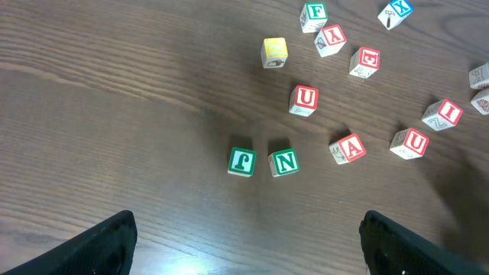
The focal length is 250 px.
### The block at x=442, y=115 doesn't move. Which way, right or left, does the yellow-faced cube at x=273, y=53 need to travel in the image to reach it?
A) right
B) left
A) right

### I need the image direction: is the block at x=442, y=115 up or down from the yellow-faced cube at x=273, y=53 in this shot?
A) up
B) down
B) down

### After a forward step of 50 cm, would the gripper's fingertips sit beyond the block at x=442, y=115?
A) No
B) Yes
B) Yes

